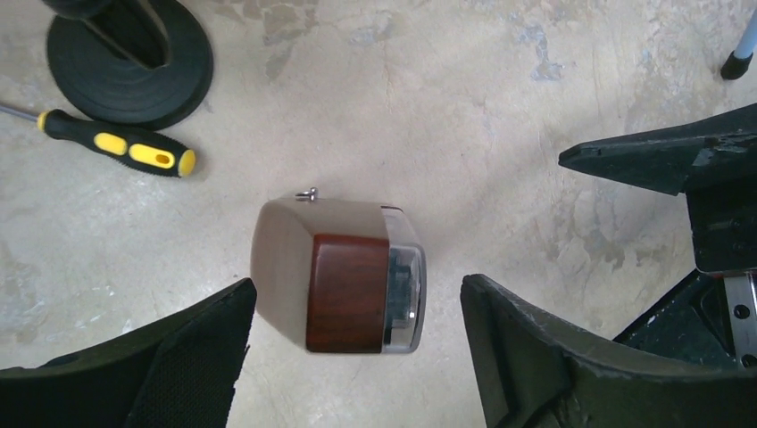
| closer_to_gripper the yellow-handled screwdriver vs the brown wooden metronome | brown wooden metronome |
